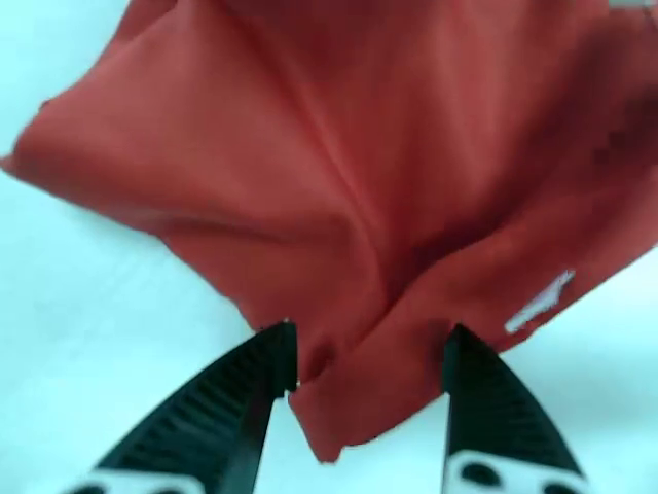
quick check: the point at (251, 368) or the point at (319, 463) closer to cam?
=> the point at (251, 368)
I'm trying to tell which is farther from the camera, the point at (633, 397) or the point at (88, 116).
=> the point at (633, 397)
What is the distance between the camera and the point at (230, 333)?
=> 17.9 cm
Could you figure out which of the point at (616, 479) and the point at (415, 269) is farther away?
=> the point at (616, 479)
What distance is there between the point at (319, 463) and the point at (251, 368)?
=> 13.6 cm
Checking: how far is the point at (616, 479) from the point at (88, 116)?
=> 27.1 cm
